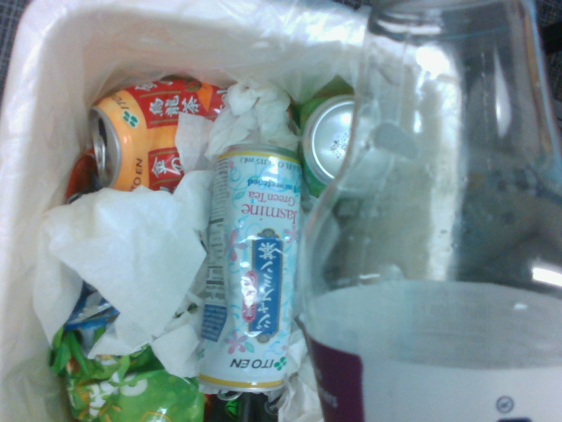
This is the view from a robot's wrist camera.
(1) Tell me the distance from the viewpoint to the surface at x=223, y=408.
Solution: Approximately 314 millimetres
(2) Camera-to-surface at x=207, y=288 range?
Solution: Approximately 284 millimetres
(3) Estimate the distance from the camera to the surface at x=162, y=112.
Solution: Approximately 305 millimetres
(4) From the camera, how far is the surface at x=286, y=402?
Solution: Approximately 303 millimetres
